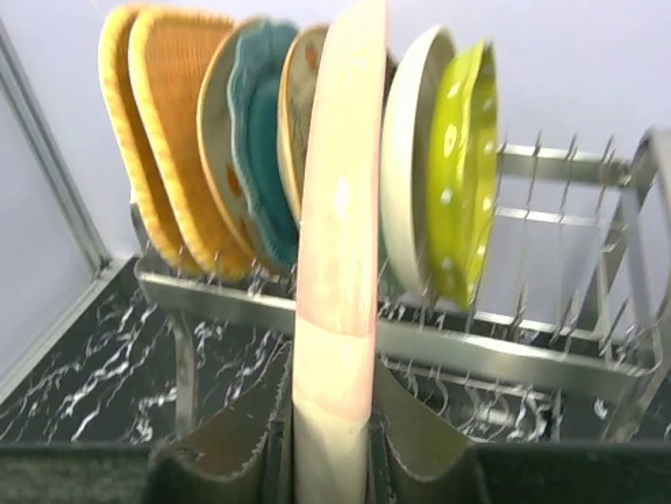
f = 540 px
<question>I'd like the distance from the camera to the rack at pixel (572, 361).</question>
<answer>316 mm</answer>
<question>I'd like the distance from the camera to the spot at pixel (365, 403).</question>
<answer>92 mm</answer>
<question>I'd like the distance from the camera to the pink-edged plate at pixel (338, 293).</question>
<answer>92 mm</answer>
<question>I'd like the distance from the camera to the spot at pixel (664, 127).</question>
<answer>586 mm</answer>
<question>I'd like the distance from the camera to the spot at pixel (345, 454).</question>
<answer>89 mm</answer>
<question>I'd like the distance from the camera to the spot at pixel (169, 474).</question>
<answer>37 mm</answer>
